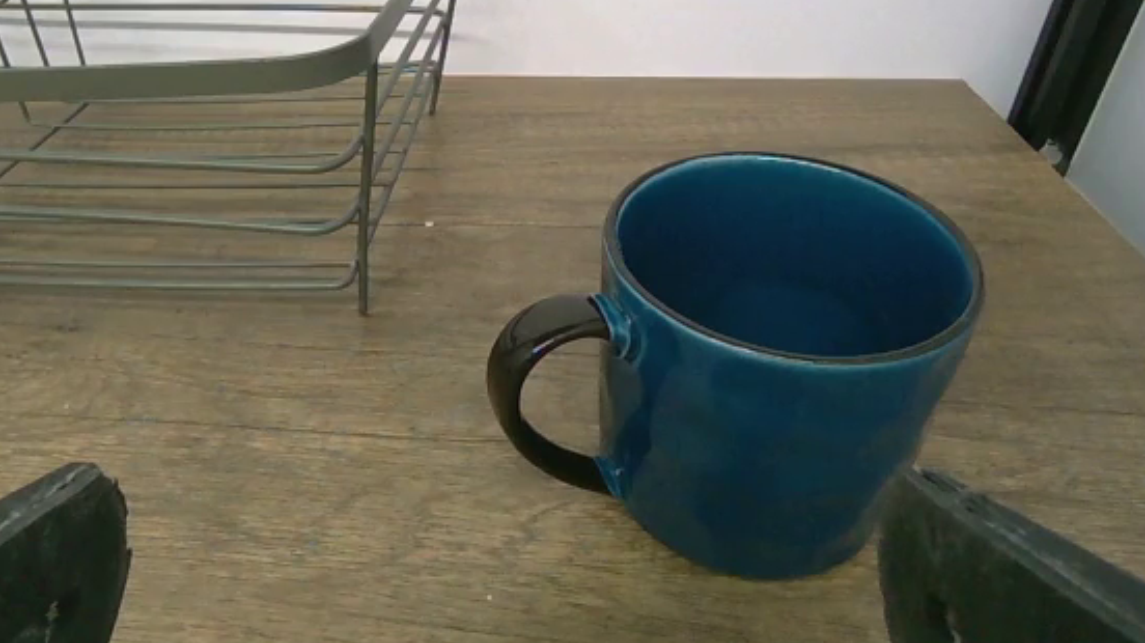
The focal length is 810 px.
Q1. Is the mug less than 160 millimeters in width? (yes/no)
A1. Yes

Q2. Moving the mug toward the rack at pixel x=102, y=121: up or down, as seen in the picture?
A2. up

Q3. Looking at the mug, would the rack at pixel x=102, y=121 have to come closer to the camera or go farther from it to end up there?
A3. closer

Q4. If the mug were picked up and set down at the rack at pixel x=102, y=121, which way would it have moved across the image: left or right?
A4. left

